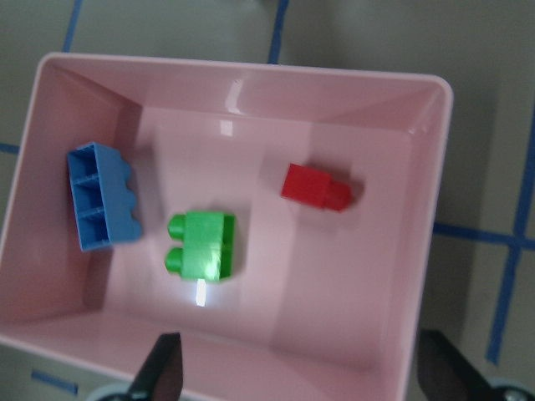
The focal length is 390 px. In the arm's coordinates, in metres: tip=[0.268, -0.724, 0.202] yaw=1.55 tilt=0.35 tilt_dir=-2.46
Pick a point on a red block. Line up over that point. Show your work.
Red block: pixel (311, 187)
Going straight down, the gripper lands at: (333, 295)
Offset right in the picture ~ -0.013 m
Offset up in the picture ~ 0.094 m
Picture right, in the arm's axes = (cos(yaw), sin(yaw)) = (cos(1.55), sin(1.55)) = (0.021, 1.000)
Picture up, in the arm's axes = (-sin(yaw), cos(yaw)) = (-1.000, 0.021)
Move = offset right * picture right + offset up * picture up = -0.013 * (0.021, 1.000) + 0.094 * (-1.000, 0.021) = (-0.094, -0.011) m
New position = tip + move = (0.268, -0.724) + (-0.094, -0.011) = (0.174, -0.735) m
Length of the move = sqrt((-0.094)**2 + (-0.011)**2) = 0.095 m
Already lined up (within 0.02 m)? 0.095 >= 0.02, so no
